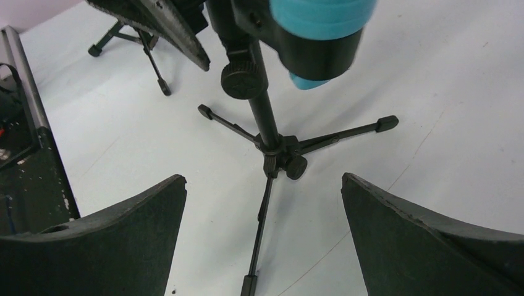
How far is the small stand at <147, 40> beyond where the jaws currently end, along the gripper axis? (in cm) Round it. 29 centimetres.
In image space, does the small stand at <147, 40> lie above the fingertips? Yes.
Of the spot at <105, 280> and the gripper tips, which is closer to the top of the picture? The gripper tips.
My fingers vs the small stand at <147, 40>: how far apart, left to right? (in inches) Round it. Left by 7 inches.
